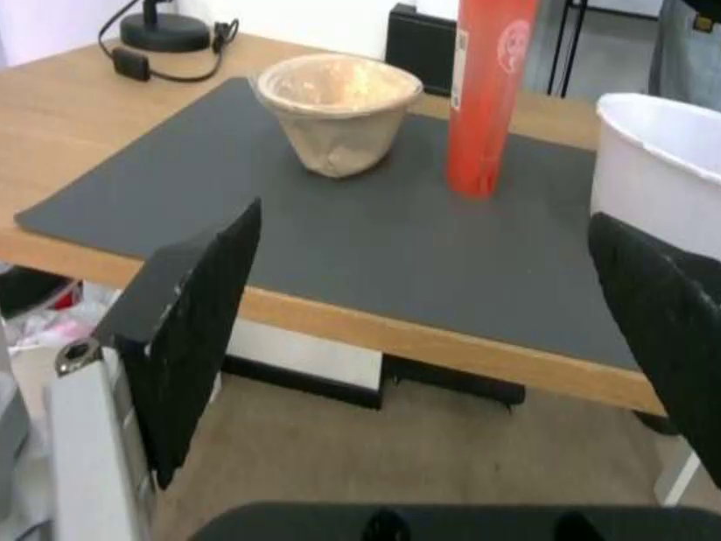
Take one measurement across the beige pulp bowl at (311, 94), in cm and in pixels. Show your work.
Real size ≈ 13.9 cm
Edge pixels: (267, 69), (392, 140)
Size in the image = √((392 - 267)² + (140 - 69)²) = 144 px
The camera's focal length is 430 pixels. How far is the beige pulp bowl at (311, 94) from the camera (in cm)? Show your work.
Distance from the camera = focal length · real size / size in the image = 430 · 13.9 / 144 = 41.5 cm
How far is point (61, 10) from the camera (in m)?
0.91
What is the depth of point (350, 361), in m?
1.22
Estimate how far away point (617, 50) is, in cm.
280.9
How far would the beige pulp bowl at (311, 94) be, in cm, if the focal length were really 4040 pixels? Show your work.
Distance from the camera = focal length · real size / size in the image = 4040 · 13.9 / 144 = 390.0 cm
